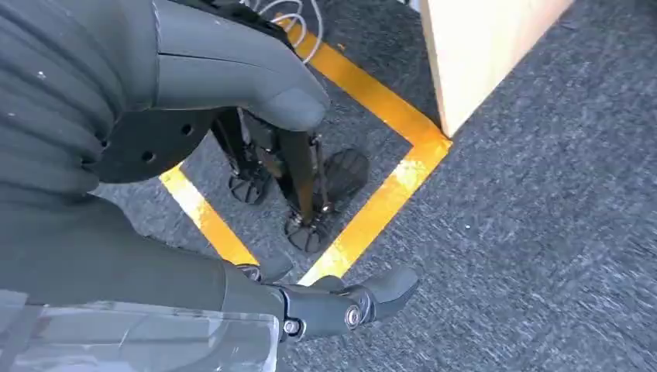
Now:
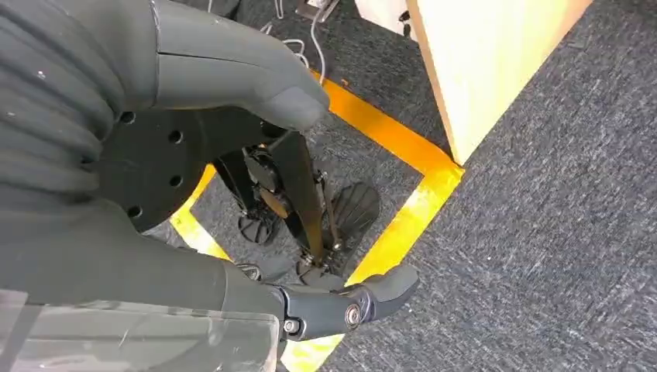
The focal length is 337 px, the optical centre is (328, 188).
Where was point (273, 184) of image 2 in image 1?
[269, 143]
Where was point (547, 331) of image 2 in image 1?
[513, 293]
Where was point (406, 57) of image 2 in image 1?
[404, 26]
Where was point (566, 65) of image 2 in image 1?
[558, 45]
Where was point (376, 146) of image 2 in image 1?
[368, 114]
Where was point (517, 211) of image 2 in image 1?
[498, 184]
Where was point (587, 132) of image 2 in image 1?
[570, 112]
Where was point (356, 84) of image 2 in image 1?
[352, 50]
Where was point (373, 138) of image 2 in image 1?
[366, 106]
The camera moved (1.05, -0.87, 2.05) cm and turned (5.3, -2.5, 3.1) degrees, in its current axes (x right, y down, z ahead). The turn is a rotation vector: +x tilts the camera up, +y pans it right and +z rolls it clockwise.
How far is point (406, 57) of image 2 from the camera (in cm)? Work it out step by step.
In image 1: (404, 26)
Lens distortion: small
Without the rotation = (404, 26) rotated by (-5.3, 2.5, -3.1) degrees = (408, 57)
Shift in x = 408 - 406 = 2 px, too small to triangulate
Depth: about 76.7 cm
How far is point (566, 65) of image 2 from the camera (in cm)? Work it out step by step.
In image 1: (558, 45)
Lens distortion: small
Without the rotation = (558, 45) rotated by (-5.3, 2.5, -3.1) degrees = (564, 64)
Shift in x = 564 - 566 = -2 px, too small to triangulate
Depth: about 61.4 cm
